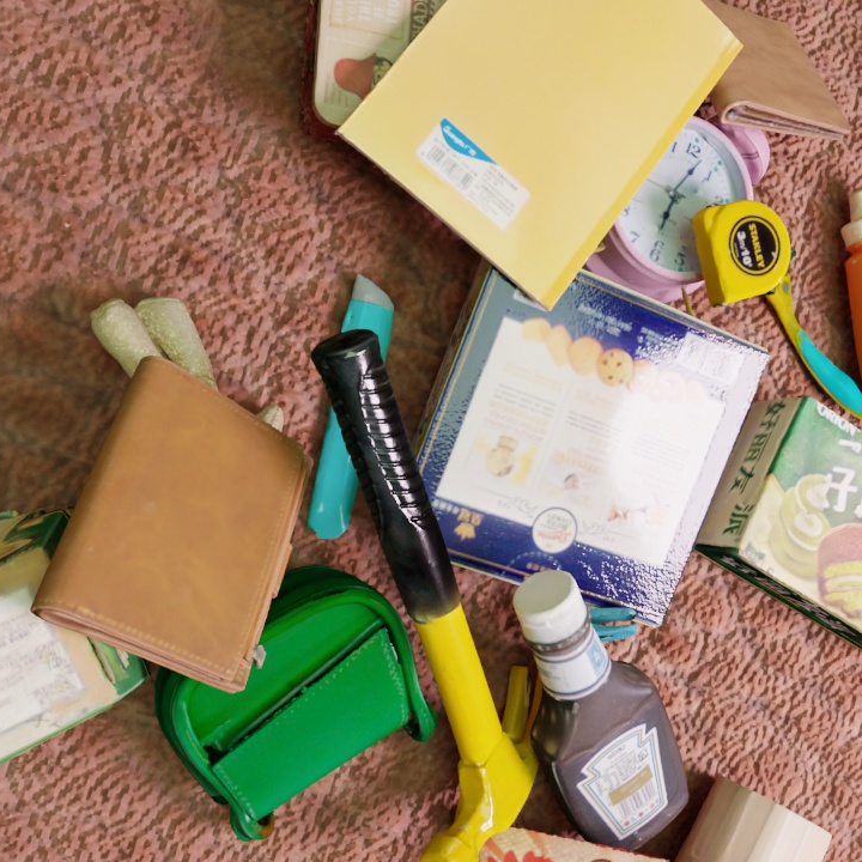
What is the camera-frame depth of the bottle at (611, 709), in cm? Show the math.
Opposite edges: (524, 580), (654, 836)
Physical size across the view ≈ 16.4 cm
Apparent size = √((654 - 524)² + (836 - 580)²) = 287 px
Focal length ≈ 1100 px
Depth = focal length · physical size / apparent size = 1100 · 16.4 / 287 = 62.9 cm
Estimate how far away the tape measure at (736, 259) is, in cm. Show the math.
Opposite edges: (732, 201), (755, 297)
Physical size across the view ≈ 5.8 cm
Apparent size = √((755 - 732)² + (297 - 201)²) = 99 px
Depth = focal length · physical size / apparent size = 1100 · 5.8 / 99 = 64.4 cm
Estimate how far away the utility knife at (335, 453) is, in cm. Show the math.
Opposite edges: (376, 285), (321, 538)
Physical size across the view ≈ 14.8 cm
Apparent size = √((376 - 321)² + (538 - 285)²) = 259 px
Depth = focal length · physical size / apparent size = 1100 · 14.8 / 259 = 62.9 cm
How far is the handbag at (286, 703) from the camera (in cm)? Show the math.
Opposite edges: (181, 761), (404, 627)
Physical size across the view ≈ 14.0 cm
Apparent size = √((404 - 181)² + (761 - 627)²) = 260 px
Depth = focal length · physical size / apparent size = 1100 · 14.0 / 260 = 59.2 cm
